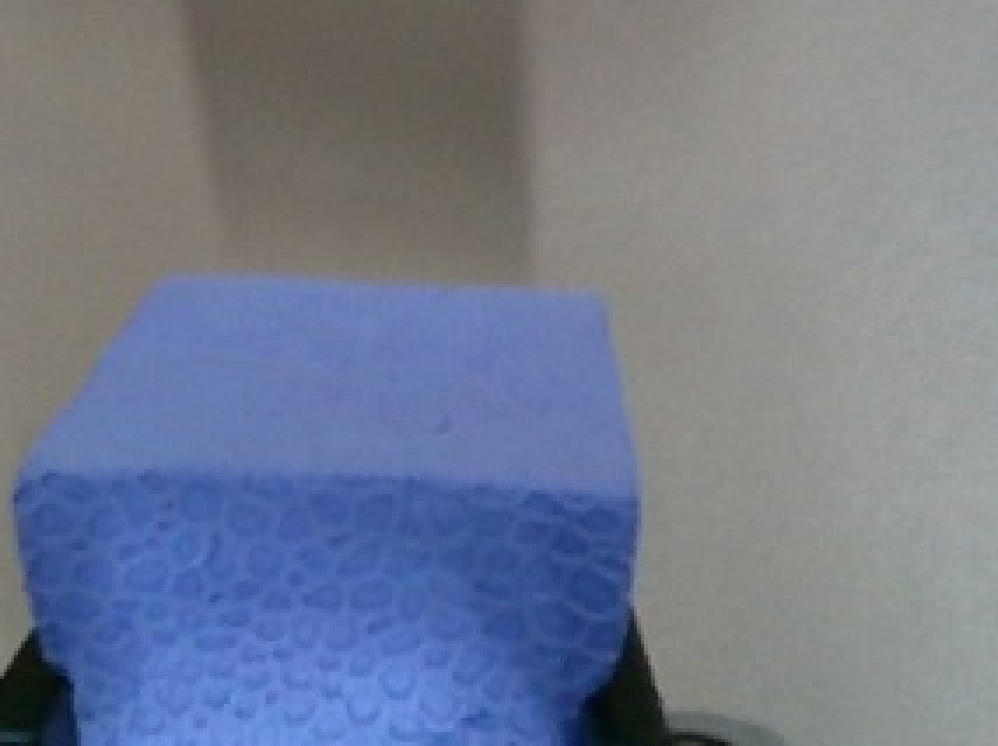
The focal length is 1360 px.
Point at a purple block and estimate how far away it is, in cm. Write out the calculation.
Pixel: (330, 516)
Edge pixels: (40, 637), (621, 637)
Size in pixels = 621 - 40 = 581 px
Actual size ~ 5.6 cm
Depth = focal length * actual size / size in pixels = 1360 * 5.6 / 581 = 13.1 cm
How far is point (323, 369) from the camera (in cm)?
14.9
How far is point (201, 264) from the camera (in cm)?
27.9
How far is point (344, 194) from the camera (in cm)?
26.7
